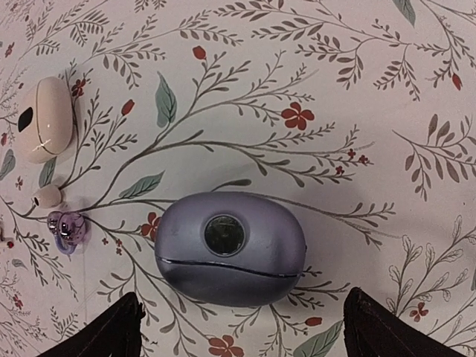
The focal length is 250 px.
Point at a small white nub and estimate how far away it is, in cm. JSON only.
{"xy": [49, 195], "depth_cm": 12.4}
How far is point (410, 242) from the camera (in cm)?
10.6
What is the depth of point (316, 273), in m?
0.11
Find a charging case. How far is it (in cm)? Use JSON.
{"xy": [231, 248], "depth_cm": 9.0}
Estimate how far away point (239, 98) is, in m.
0.12
